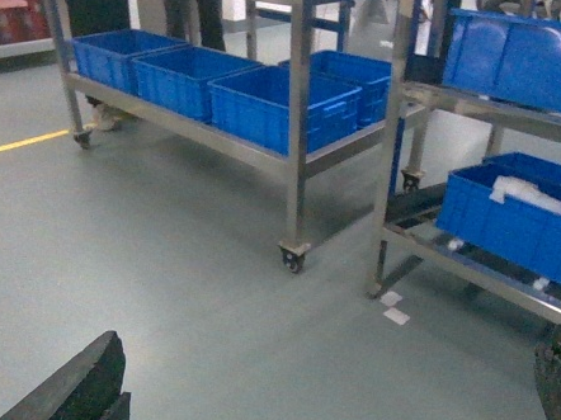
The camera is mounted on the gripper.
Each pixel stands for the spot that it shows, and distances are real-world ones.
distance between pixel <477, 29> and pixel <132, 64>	134 centimeters
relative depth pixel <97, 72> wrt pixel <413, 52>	100 centimeters
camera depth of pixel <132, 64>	200 centimeters
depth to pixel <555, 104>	105 centimeters
